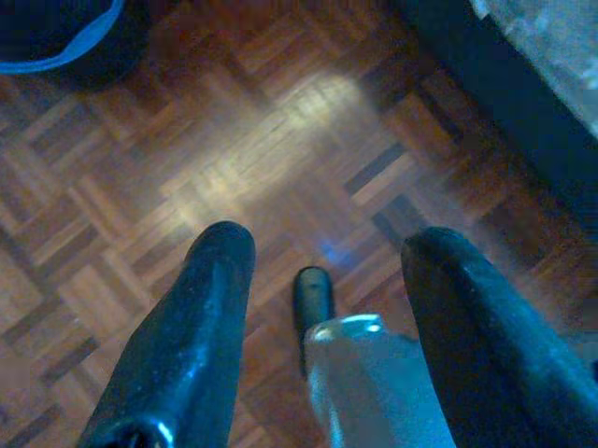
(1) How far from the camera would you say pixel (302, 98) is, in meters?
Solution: 0.664 meters
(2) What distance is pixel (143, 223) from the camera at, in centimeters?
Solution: 66.2 centimeters
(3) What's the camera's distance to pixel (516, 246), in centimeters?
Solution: 65.8 centimeters
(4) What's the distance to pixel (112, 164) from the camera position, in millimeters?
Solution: 664 millimeters
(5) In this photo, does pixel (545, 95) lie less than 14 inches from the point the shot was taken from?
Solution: no
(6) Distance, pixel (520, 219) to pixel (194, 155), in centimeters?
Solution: 58.6 centimeters
